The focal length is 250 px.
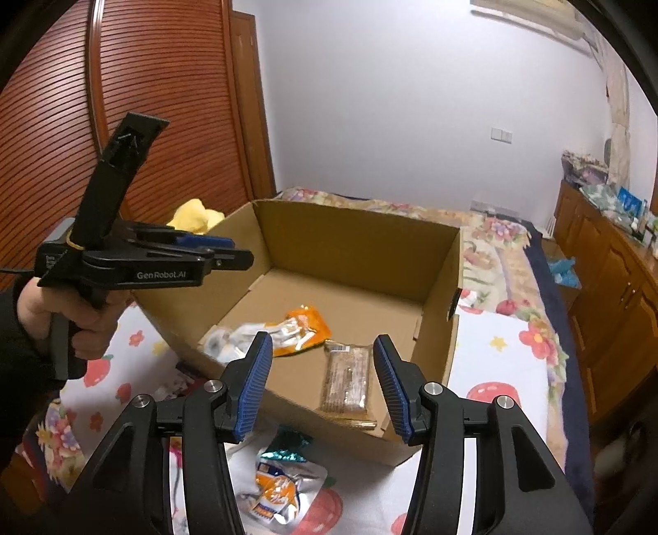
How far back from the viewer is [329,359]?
268 millimetres

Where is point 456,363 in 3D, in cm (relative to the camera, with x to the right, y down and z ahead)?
(15.7, 10.4, 25.1)

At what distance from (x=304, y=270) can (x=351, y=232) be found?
4.39 inches

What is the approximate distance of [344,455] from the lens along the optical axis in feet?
0.63

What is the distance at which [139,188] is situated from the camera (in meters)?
0.70

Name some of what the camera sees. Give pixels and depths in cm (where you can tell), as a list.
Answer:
- orange-and-silver packet (276,489): 15.8 cm
- cardboard box (357,247): 33.3 cm
- clear biscuit packet (345,378)
- bed (497,354): 24.5 cm

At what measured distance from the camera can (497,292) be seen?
2.275 ft

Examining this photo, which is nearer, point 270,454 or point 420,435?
point 420,435

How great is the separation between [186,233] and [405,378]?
8.56 inches

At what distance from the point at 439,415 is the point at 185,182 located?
1.11 metres

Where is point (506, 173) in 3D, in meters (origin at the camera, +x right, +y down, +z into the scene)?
(1.368, -0.742, 1.406)

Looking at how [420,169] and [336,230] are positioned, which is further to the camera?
[420,169]

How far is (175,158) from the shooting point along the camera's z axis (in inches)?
32.02

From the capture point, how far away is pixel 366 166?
1.88 metres

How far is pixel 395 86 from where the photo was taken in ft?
4.57

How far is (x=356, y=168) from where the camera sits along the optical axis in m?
1.93

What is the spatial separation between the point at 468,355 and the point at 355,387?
148 mm

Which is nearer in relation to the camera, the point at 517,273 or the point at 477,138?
the point at 517,273
